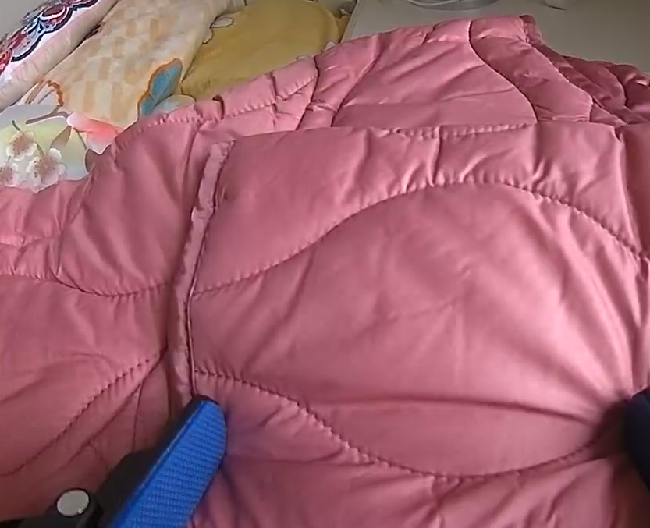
<question>Need depth of the surface at x=278, y=47 from the camera. Answer in inches. Digits only.</question>
<answer>25.5</answer>
<question>Tell me the distance from the viewpoint to the surface at x=127, y=325. Answer in inches. Digits only.</question>
<answer>5.1</answer>
<question>Find how much deeper the surface at x=221, y=67 is than the surface at x=289, y=358 in this image. Answer in inches. Digits only.</question>
<answer>21.2</answer>
<question>How long would a straight line from the surface at x=221, y=67 to the surface at x=387, y=19 be, in inches? Digits only.</question>
<answer>9.8</answer>
